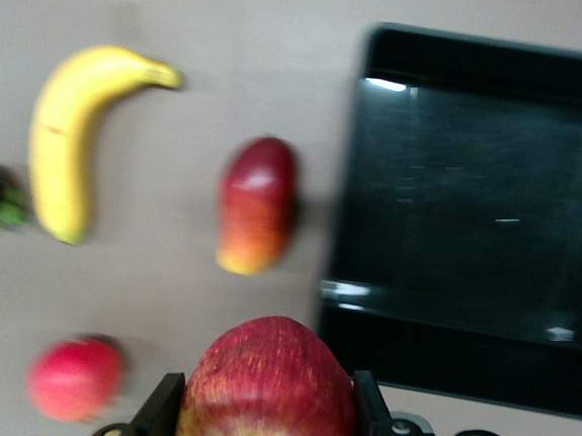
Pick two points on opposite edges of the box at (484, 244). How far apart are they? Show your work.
Physical span ≈ 24.0 cm
Edge pixels: (461, 397), (514, 46)
Span in the image = √((514 - 461)² + (397 - 46)²) = 355 px
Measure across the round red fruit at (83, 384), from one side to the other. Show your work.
Physical span ≈ 7.7 cm
Edge pixels: (52, 347), (104, 408)
Span in the image = √((104 - 52)² + (408 - 347)²) = 80 px
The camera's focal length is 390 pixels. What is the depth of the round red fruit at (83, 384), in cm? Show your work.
Depth = focal length × physical span / span in the image = 390 × 7.7 / 80 = 37.5 cm
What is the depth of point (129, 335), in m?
0.413
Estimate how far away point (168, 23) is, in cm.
32.8
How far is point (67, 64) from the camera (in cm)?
34.3
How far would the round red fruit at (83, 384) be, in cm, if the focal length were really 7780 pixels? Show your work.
Depth = focal length × physical span / span in the image = 7780 × 7.7 / 80 = 748.8 cm
